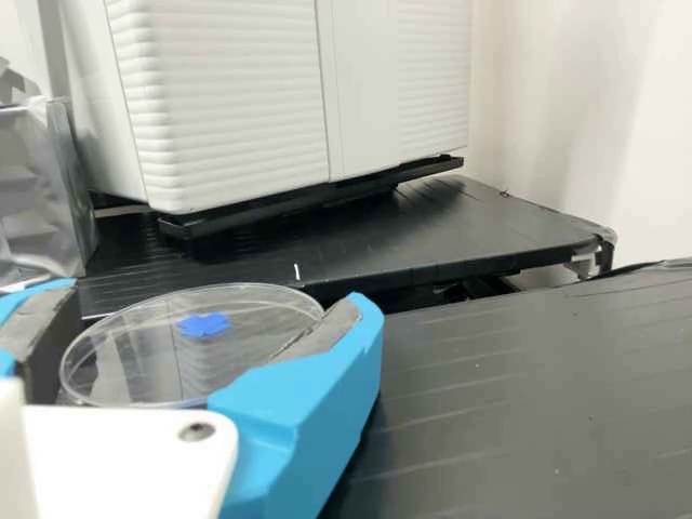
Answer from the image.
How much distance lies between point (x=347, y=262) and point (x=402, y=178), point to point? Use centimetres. They're about 17.2 cm apart.
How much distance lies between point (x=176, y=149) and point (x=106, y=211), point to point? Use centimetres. They're about 22.5 cm apart.
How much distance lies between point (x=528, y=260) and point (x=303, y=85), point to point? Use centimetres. They're about 19.8 cm apart.
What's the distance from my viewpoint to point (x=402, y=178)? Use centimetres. I'd say 45.2 cm.
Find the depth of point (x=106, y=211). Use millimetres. Roughly 471 mm.
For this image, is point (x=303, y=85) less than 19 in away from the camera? yes
